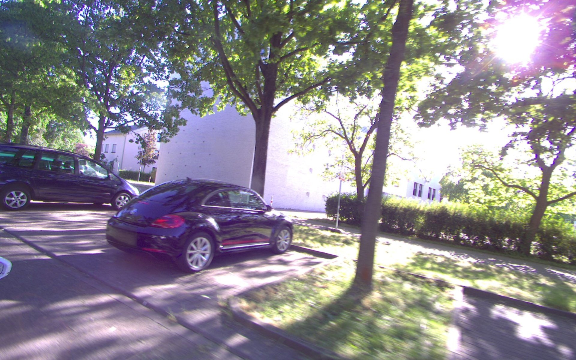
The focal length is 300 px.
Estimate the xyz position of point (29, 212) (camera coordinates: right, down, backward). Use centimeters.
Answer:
(-707, 63, -806)

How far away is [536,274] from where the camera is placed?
910cm

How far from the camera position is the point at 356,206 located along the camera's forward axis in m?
17.5

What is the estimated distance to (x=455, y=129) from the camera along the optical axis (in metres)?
6.11

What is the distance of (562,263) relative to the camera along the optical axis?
12237 millimetres

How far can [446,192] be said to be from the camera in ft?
150

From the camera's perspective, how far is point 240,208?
18.1 feet

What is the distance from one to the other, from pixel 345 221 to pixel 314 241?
9958 millimetres

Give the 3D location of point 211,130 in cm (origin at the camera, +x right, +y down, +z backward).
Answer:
(-704, -499, -2672)

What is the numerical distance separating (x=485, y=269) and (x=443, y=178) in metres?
45.6

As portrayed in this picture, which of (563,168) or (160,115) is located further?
(160,115)

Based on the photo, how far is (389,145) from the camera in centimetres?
435

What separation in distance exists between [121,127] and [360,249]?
52.2 feet

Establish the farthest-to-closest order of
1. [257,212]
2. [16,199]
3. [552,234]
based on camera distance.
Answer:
1. [552,234]
2. [16,199]
3. [257,212]

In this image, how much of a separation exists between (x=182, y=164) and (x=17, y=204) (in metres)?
22.0

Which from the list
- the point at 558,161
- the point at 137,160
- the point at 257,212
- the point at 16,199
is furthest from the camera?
the point at 137,160

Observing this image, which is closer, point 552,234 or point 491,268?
point 491,268

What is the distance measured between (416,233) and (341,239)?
277 inches

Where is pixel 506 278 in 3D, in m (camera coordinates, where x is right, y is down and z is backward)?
(5.42, 2.18, -7.38)

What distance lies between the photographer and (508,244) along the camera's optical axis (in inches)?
532

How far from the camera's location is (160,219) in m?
4.44

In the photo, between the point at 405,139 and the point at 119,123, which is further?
the point at 119,123

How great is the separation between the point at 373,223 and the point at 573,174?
13648 millimetres
